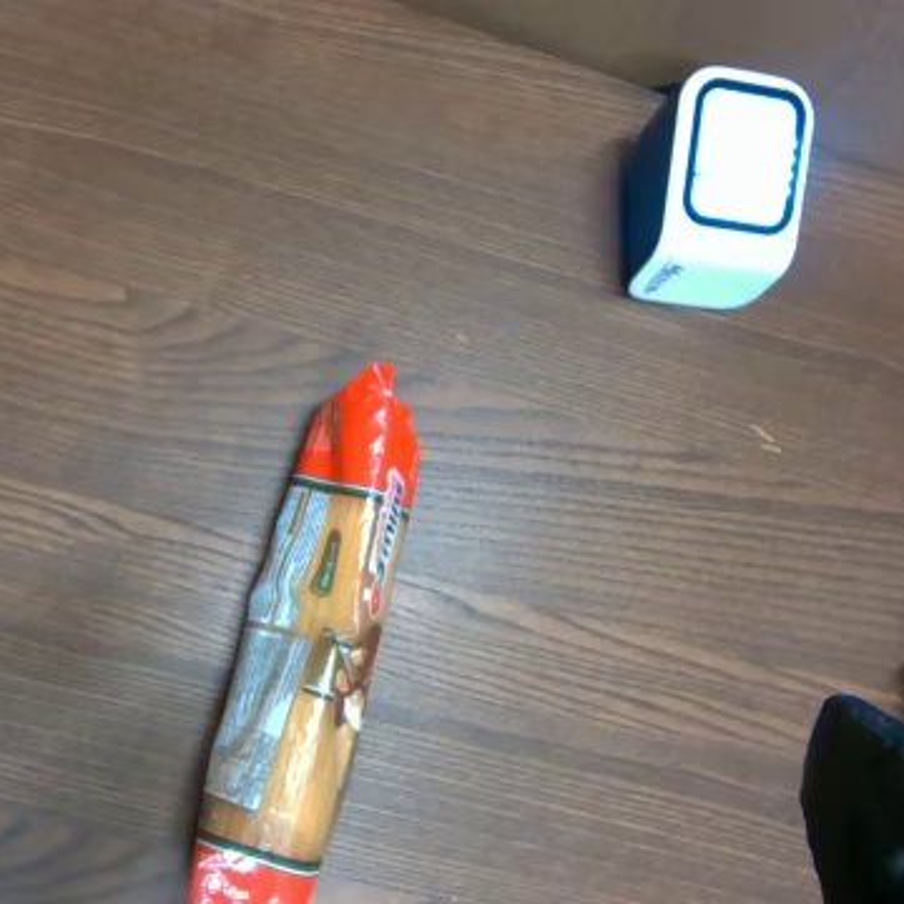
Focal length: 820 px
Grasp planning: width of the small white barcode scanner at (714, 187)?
about 0.106 m
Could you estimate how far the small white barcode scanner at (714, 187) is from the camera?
about 0.477 m
